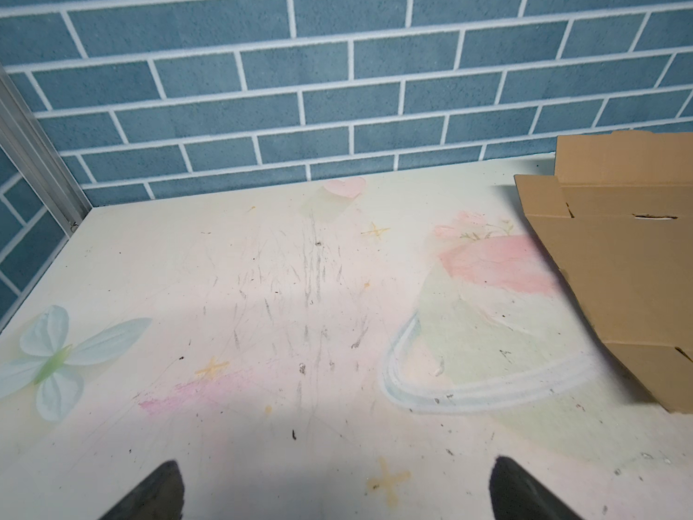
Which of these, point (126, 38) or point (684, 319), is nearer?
point (684, 319)

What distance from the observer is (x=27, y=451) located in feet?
0.58

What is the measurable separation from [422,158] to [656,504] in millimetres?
397

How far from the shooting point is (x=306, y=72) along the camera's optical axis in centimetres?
37.7

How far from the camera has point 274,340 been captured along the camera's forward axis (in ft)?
0.77

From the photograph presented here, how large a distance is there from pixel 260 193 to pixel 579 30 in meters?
0.41

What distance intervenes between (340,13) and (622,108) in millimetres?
403

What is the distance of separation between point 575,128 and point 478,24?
21.2 centimetres

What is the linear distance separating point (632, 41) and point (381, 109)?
30.5 centimetres

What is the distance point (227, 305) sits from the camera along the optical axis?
10.32 inches

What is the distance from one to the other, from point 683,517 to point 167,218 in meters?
0.46

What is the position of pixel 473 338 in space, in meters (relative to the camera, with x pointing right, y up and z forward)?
(0.093, -0.056, 0.231)

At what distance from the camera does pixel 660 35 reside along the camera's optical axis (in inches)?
16.53

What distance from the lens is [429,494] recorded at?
0.16 metres

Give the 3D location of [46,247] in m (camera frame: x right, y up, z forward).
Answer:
(-0.373, 0.014, 0.376)

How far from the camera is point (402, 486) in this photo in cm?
16.1

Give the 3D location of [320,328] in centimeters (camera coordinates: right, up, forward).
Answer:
(-2.1, -5.2, 24.1)

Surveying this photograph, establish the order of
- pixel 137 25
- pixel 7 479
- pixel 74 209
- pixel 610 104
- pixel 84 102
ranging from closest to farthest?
pixel 7 479, pixel 137 25, pixel 84 102, pixel 74 209, pixel 610 104

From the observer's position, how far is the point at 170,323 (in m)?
0.25

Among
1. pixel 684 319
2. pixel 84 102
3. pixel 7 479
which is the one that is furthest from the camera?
pixel 84 102

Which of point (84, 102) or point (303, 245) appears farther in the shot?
point (84, 102)

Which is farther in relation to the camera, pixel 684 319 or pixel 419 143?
pixel 419 143

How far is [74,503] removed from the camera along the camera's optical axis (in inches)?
6.17
